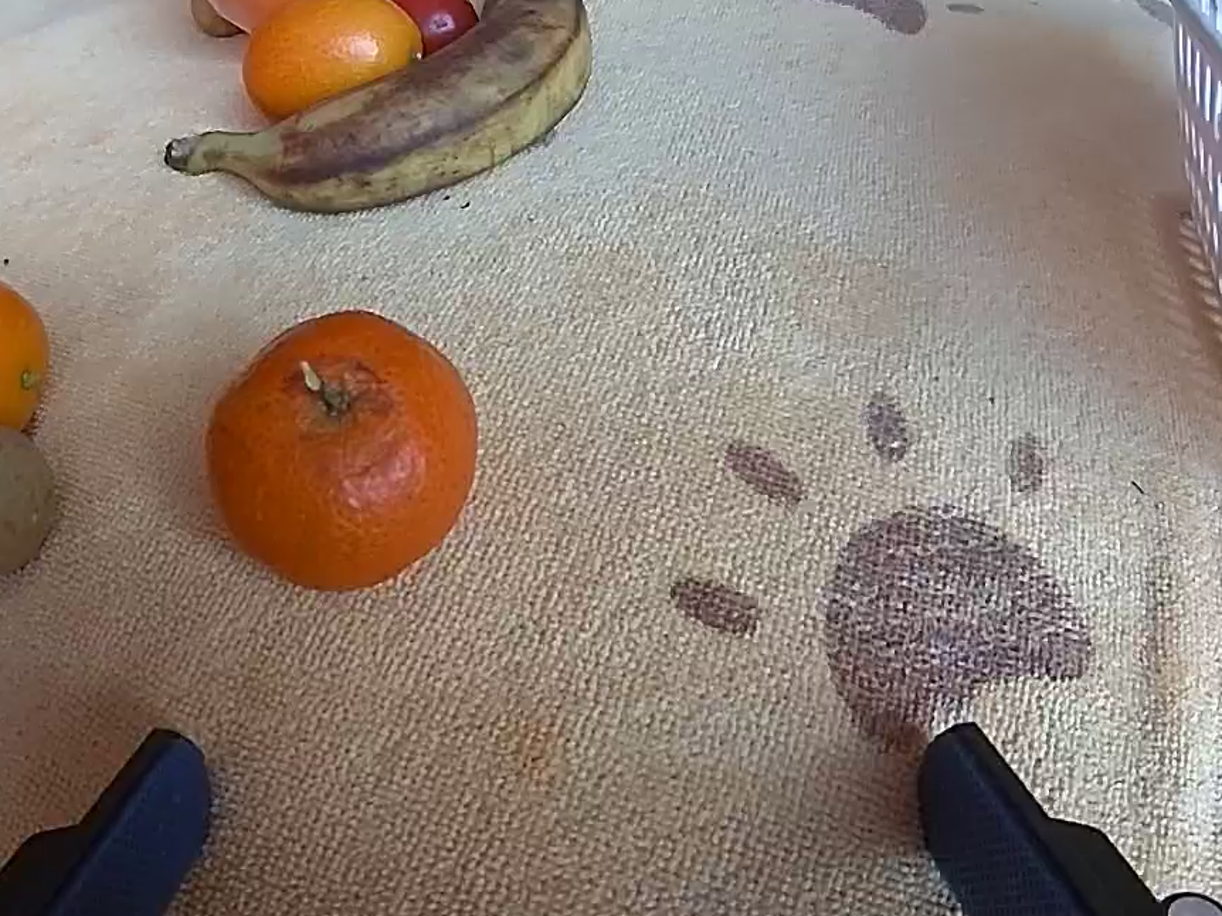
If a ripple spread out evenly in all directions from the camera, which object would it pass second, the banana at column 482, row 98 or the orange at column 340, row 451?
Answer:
the banana
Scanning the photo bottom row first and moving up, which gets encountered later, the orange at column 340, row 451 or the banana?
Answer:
the banana
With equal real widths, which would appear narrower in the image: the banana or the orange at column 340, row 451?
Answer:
the banana
